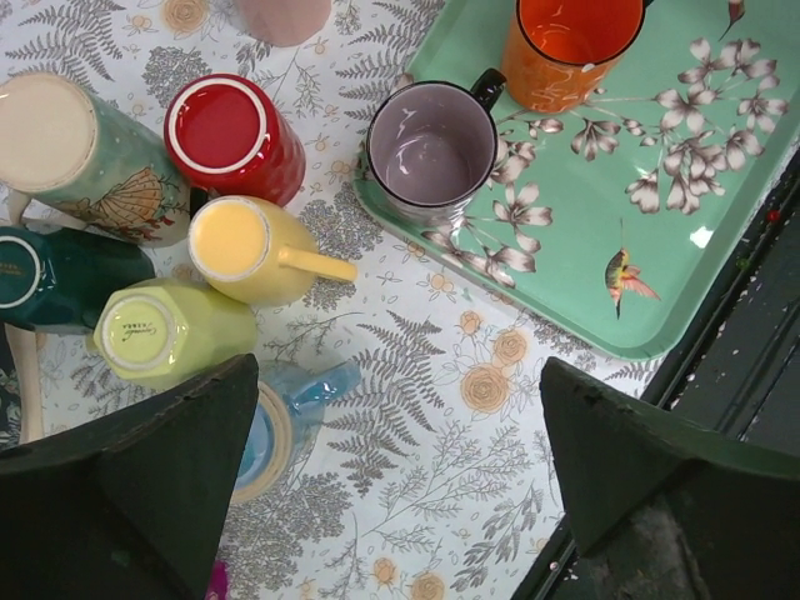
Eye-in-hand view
Prompt: Is the gripper horizontally offset to the right of the grey mug near (431, 136)? True or false?
Response: false

Prompt: To bring the yellow mug near (251, 249) to the grey mug near (431, 136), should the robot move it toward the left or the right side of the image?
Response: right

Prompt: What horizontal direction, left or right, takes the blue mug near (295, 396) to the grey mug near (431, 136) in this picture?
Response: right

Prompt: To drag the blue mug near (295, 396) across to the yellow mug near (251, 249), does it go up or down in the image?
Response: up

Prompt: With the grey mug near (431, 136) as the fixed target, is the yellow mug near (251, 249) moved down or up in the image?
Response: up

